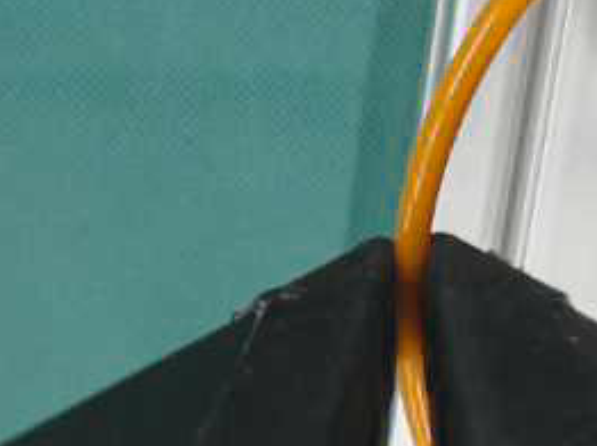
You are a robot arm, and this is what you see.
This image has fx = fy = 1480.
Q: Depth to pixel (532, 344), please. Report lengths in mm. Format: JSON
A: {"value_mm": 111}
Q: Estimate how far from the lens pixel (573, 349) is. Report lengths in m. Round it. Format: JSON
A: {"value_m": 0.11}
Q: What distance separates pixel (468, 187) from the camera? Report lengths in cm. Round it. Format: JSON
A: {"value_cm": 25}
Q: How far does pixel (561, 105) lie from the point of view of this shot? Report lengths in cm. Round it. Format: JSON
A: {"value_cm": 24}
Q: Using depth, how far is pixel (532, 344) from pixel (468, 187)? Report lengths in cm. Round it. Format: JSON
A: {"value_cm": 14}
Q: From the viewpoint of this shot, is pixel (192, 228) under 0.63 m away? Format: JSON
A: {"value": true}
